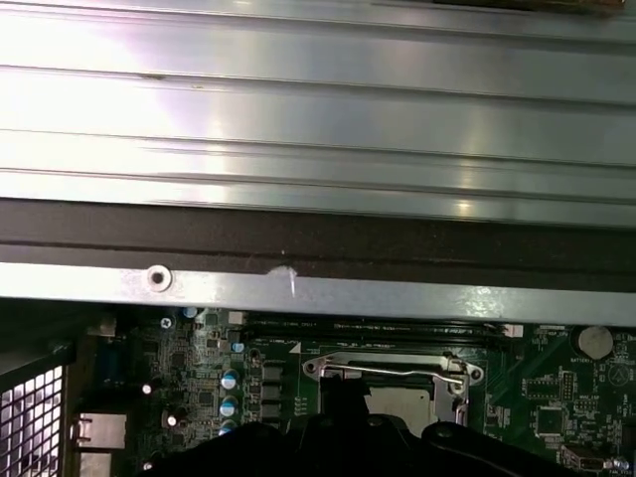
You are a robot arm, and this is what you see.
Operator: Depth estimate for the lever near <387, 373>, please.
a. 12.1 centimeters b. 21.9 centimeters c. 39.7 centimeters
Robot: b
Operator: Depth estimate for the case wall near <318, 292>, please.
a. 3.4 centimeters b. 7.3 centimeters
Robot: b
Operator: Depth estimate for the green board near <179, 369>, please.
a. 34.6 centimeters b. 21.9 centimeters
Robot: b
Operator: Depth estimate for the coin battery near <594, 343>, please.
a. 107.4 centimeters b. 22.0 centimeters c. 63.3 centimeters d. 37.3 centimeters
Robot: b
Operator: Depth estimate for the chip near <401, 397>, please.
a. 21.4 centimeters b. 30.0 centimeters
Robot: a
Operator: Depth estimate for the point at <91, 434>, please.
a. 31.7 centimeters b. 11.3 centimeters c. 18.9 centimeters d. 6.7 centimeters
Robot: c
